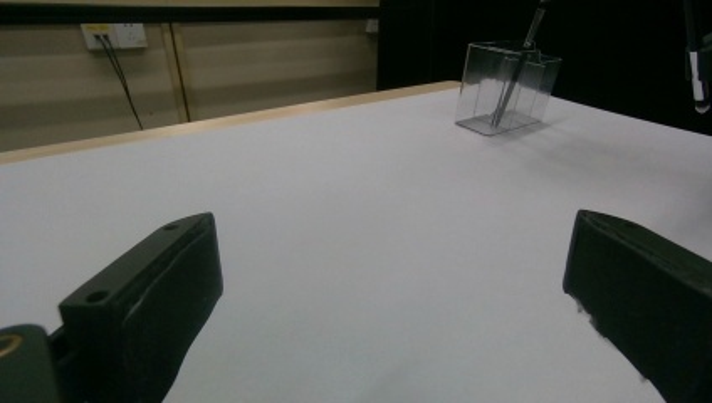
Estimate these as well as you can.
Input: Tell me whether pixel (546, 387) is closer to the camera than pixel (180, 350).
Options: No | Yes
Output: No
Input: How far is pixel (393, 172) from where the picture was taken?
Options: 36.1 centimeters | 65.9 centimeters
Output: 36.1 centimeters
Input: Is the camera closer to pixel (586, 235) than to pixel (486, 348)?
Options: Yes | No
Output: Yes
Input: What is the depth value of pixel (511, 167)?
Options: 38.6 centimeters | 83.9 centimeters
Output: 38.6 centimeters
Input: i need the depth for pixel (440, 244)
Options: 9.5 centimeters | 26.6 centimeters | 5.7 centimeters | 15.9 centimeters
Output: 26.6 centimeters
